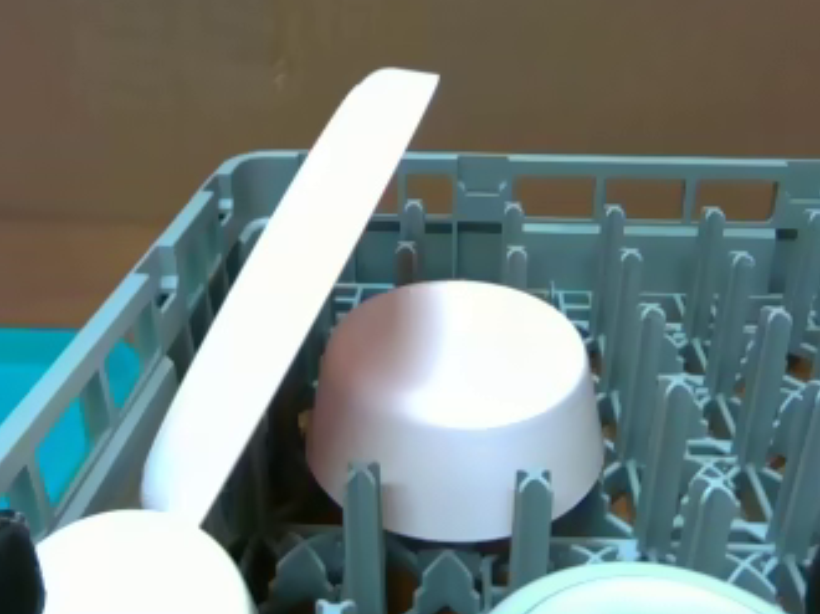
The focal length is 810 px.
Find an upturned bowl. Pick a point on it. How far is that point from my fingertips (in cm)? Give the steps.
Where the fingertips would meet: pixel (418, 556), depth: about 9.5 cm
Upturned bowl: pixel (453, 401), depth: about 27.0 cm
Forward = object depth - fingertip depth = 27.0 - 9.5 = 17.5 cm
Right of the fingertips: about 1.1 cm
Down from the fingertips: about 1.2 cm
Total distance = sqrt(forward^2 + right^2 + down^2) = sqrt(17.5^2 + 1.1^2 + 1.2^2) = 17.6 cm
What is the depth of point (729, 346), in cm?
40.8
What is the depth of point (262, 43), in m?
0.580
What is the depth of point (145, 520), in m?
0.194
